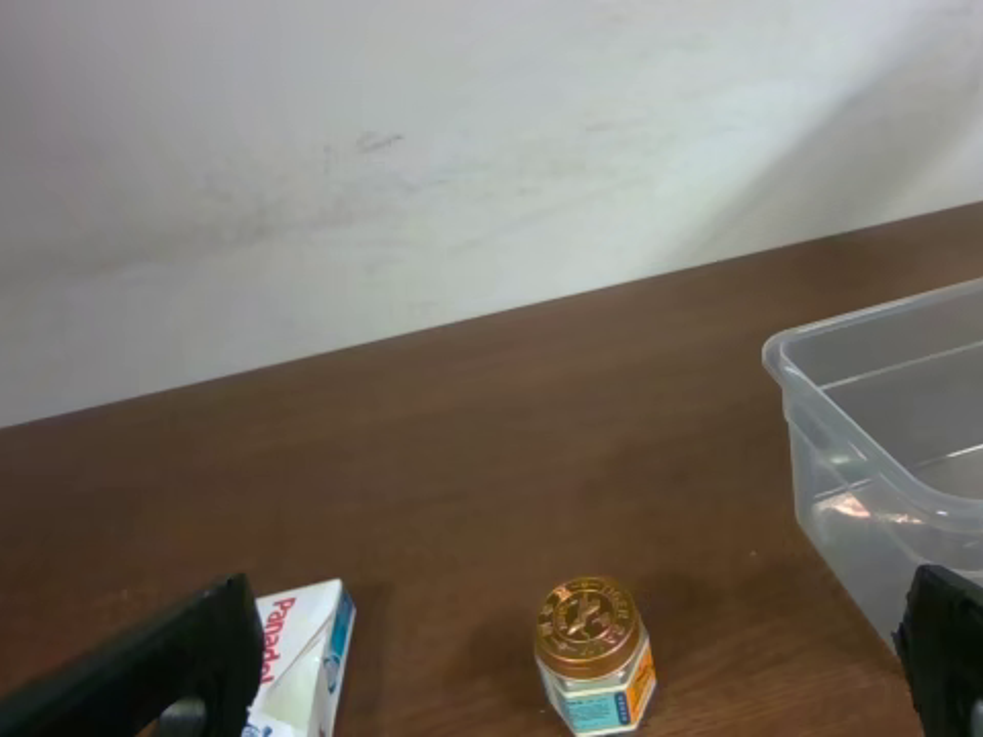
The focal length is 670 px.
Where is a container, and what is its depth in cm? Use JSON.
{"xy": [592, 637], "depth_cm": 23.6}
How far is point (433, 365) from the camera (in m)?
0.558
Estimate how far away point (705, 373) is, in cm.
47.2
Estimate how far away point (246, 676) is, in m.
0.092
